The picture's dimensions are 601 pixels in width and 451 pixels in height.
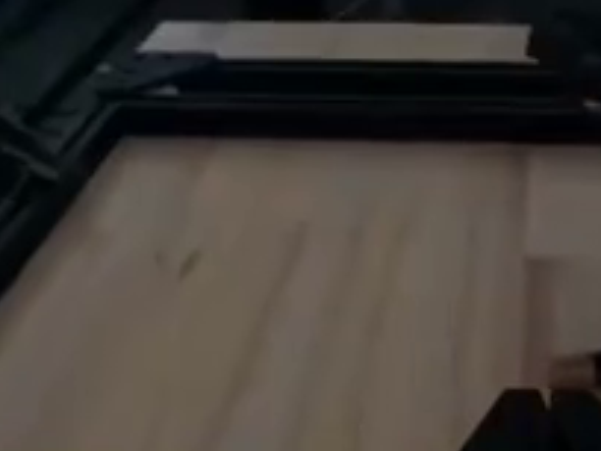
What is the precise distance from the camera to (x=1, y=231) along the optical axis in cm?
50.1

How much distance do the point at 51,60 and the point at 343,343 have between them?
259.0 centimetres

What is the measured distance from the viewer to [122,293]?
46.9cm

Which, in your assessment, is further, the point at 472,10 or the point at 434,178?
the point at 472,10

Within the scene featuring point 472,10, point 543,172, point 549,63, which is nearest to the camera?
point 549,63

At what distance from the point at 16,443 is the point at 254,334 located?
10.5 centimetres

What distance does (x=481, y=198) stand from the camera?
50.6 centimetres

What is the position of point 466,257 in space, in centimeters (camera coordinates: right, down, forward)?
(8.2, 1.6, 46.3)

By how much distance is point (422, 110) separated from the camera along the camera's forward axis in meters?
0.569

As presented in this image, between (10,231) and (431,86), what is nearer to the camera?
(10,231)

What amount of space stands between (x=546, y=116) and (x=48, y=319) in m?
0.291

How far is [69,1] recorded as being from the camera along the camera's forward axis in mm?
3246

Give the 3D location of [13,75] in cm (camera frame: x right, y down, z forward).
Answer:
(-76.0, -40.4, 277.6)

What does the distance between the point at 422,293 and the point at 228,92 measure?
0.230 metres

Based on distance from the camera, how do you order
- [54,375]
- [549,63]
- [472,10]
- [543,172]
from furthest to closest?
[472,10] > [543,172] > [54,375] > [549,63]

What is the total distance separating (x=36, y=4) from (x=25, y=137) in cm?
281.1

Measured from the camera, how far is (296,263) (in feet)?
1.556

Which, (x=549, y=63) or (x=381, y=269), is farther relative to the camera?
(x=381, y=269)

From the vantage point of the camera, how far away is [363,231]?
49.1cm

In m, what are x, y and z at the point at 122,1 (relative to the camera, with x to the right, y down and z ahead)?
(-0.548, -0.709, 3.208)

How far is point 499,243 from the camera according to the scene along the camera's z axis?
1.541ft

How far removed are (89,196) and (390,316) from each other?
0.668 ft

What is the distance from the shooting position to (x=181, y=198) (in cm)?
53.8
